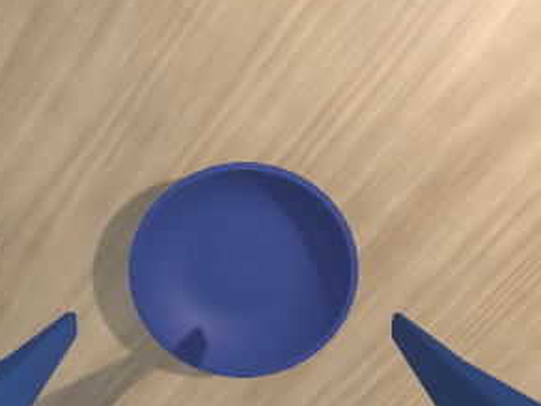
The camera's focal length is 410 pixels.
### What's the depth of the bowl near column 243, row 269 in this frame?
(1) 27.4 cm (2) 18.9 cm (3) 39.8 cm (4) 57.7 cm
2

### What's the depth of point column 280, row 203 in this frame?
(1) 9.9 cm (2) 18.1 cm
2

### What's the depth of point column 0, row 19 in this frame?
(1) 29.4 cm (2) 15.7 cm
2

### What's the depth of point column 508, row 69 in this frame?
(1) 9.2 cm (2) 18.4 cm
2

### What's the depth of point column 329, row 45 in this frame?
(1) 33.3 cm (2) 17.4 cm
2

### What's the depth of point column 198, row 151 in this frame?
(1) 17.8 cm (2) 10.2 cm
1

